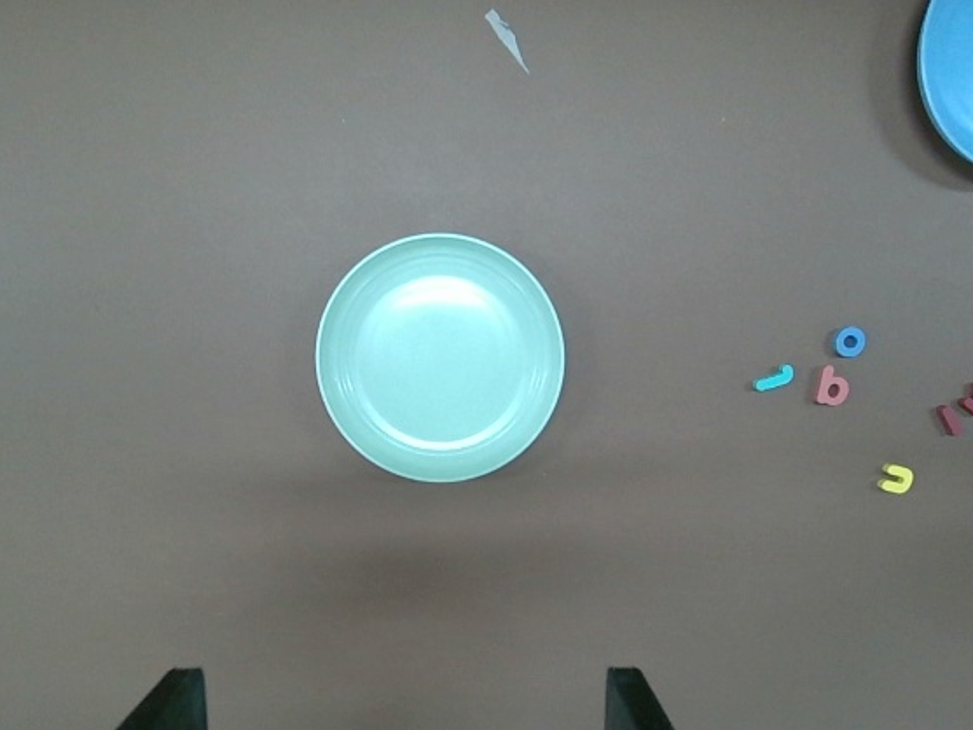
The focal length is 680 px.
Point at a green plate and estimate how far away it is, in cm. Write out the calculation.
Position in the image: (439, 336)
Edges: (440, 234), (440, 481)
Span in the image = 481 - 234 = 247 px
True span ~ 19.6 cm
Depth = focal length * true span / span in the image = 680 * 19.6 / 247 = 54.0 cm
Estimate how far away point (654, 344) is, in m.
0.563
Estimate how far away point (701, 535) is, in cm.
59.1
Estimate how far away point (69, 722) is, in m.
0.613
